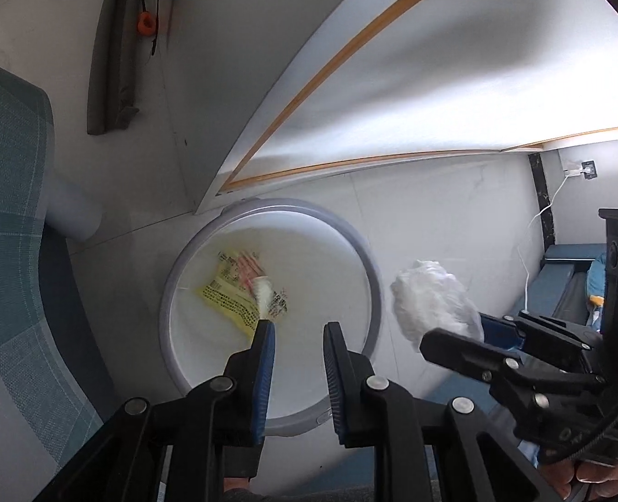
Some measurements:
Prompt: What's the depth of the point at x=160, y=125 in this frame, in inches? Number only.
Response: 14.4

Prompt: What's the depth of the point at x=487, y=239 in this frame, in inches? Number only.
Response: 30.2

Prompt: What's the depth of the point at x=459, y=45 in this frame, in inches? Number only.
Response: 3.3

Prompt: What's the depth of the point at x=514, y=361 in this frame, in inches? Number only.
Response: 4.1

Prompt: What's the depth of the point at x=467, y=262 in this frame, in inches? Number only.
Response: 27.8

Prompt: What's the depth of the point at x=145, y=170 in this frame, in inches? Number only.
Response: 14.1

